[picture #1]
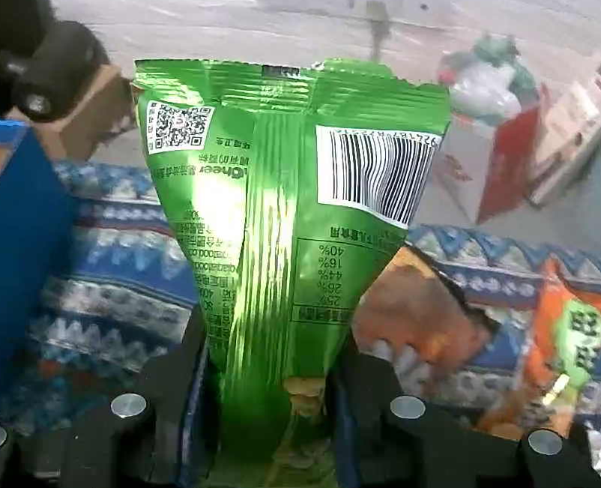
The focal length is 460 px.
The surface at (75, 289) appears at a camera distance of 327 millimeters.
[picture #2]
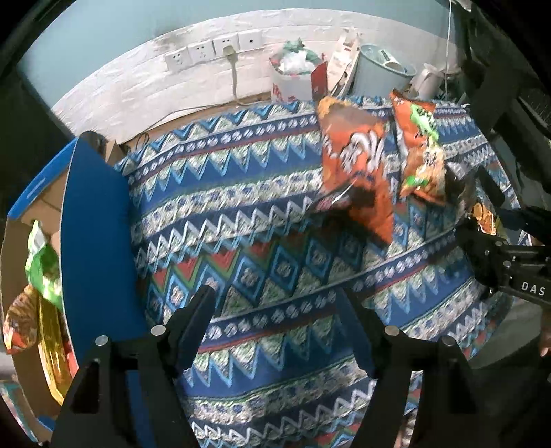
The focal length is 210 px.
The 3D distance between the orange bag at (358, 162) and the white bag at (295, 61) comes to 600 millimeters.
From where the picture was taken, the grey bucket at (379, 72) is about 516 millimeters away.
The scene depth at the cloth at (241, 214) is 211 millimeters.
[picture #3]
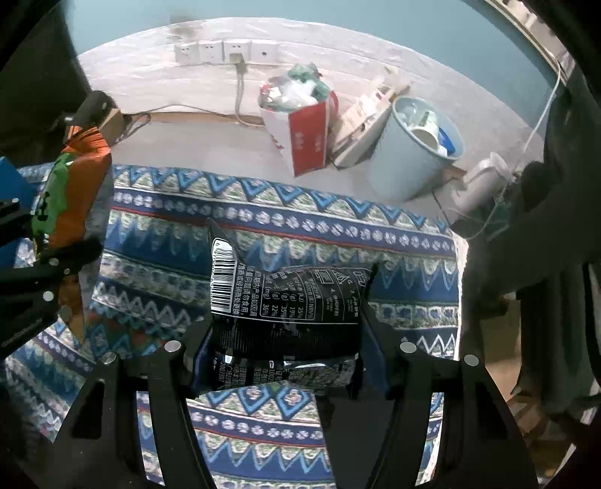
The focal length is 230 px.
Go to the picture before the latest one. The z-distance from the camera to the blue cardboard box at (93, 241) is 135 millimeters.
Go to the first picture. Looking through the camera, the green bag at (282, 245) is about 87 millimeters away.
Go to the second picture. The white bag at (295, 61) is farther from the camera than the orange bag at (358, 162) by 353 millimeters.
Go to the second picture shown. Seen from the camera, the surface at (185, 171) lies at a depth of 218 millimeters.
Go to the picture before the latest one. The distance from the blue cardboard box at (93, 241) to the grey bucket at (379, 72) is 865 millimeters.
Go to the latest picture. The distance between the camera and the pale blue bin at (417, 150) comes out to 472 millimeters.
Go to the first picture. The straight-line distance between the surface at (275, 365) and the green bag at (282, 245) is 24 millimeters.
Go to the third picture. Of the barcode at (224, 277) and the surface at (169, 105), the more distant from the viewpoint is the surface at (169, 105).
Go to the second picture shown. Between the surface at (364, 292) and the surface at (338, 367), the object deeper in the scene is the surface at (364, 292).
